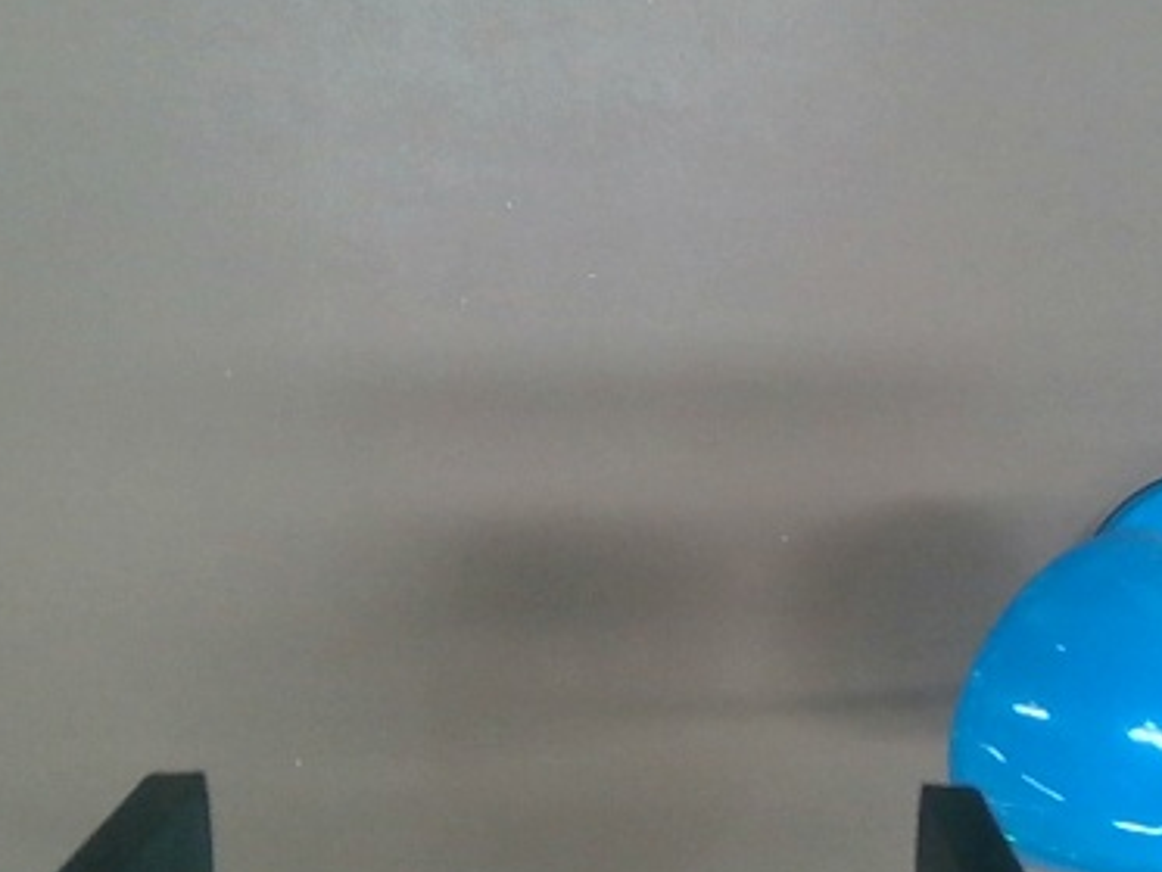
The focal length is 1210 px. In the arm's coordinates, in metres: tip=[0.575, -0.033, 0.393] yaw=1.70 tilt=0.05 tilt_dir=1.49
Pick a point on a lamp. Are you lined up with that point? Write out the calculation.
Lamp: pixel (1135, 742)
Where the gripper would land: (584, 395)
Error right in the image ≈ 0.155 m
Error up in the image ≈ -0.069 m
Image right, in the arm's axes = (cos(yaw), sin(yaw)) = (cos(1.70), sin(1.70)) = (-0.129, 0.992)
Image up, in the arm's axes = (-sin(yaw), cos(yaw)) = (-0.992, -0.129)
Move = error right × image right + error up × image up = 0.155 × (-0.129, 0.992) + (-0.069) × (-0.992, -0.129) = (0.048, 0.163) m
New position = tip + move = (0.575, -0.033) + (0.048, 0.163) = (0.623, 0.130) m
Length of the move = √(0.048² + 0.163²) = 0.170 m
Lined up (within 0.02 m)? 0.170 ≥ 0.02, so no
